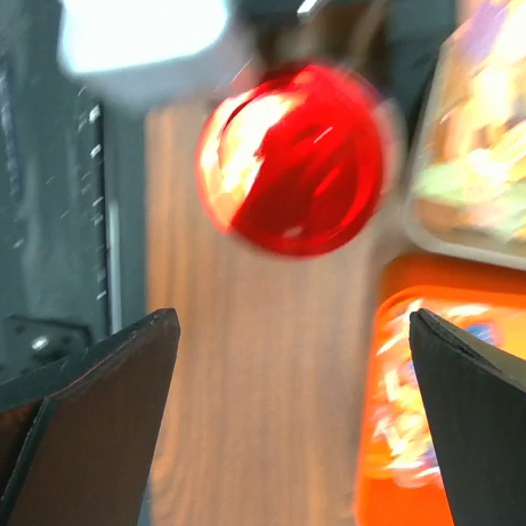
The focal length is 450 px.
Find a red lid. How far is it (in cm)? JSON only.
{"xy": [292, 156], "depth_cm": 14.1}
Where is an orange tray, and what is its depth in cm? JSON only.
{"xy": [386, 507], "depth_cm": 32.1}
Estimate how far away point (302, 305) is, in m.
0.31
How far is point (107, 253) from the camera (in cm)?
32.7
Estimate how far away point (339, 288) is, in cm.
30.1
